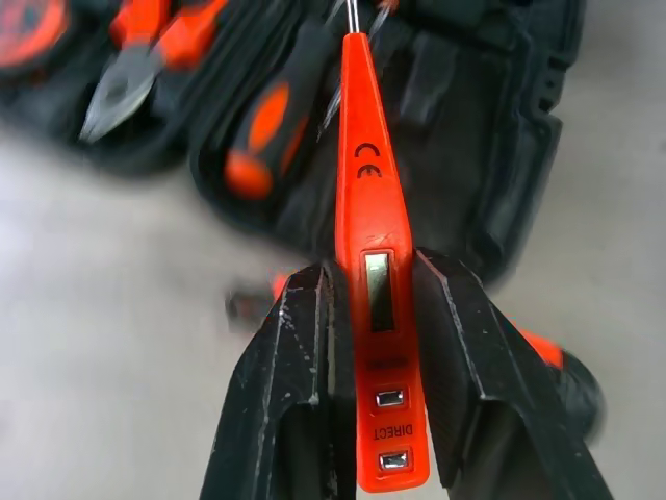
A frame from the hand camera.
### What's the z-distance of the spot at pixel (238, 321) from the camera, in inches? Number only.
6.4

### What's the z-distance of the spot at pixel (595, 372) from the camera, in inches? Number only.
6.7

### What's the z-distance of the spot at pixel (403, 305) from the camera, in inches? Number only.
3.7

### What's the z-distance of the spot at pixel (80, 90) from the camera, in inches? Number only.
6.8

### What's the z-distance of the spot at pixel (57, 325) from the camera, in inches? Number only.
6.2

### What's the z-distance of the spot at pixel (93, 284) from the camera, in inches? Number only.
6.4

